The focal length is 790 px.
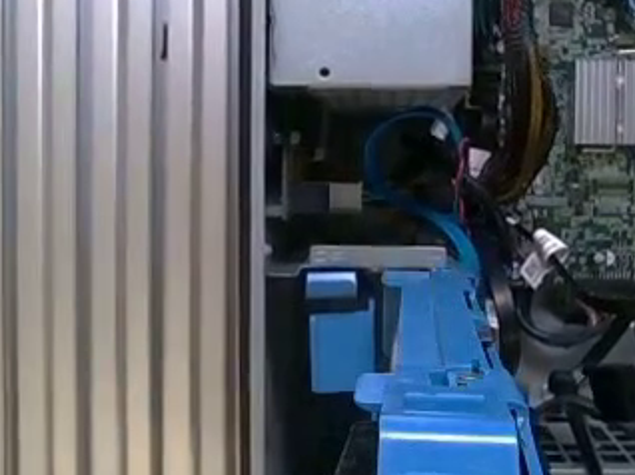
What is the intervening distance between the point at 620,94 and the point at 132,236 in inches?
10.08

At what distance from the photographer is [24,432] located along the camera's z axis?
0.430m

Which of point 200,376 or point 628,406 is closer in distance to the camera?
point 628,406

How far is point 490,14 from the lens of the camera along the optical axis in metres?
0.338

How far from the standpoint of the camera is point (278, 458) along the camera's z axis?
1.017 ft

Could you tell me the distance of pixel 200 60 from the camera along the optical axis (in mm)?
415

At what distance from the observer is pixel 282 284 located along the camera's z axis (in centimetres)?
26.2

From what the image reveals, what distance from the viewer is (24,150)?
0.420 meters

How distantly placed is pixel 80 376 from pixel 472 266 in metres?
0.234

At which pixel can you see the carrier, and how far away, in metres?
(454, 422), 0.115 metres

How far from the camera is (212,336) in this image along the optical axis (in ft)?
1.384

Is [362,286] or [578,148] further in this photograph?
[578,148]

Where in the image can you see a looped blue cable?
(420, 150)

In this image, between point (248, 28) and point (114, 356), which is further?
point (114, 356)

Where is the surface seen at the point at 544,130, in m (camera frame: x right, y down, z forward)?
(0.091, -0.043, 0.310)

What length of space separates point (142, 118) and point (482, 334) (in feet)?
0.902

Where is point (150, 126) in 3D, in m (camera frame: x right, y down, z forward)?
(-0.086, -0.058, 0.416)

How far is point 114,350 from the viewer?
16.73 inches

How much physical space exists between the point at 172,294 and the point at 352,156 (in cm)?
14.6
